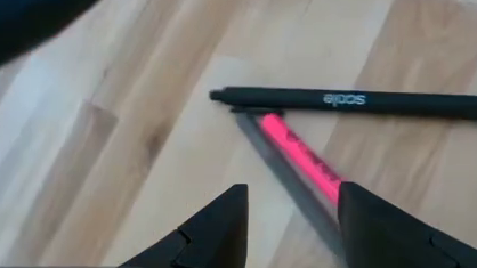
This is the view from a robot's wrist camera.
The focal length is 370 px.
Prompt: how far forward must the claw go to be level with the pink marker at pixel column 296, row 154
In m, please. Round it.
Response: 0.06m

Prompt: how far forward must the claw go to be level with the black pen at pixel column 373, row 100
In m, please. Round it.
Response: 0.06m

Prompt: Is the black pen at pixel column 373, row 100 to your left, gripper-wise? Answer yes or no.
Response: No

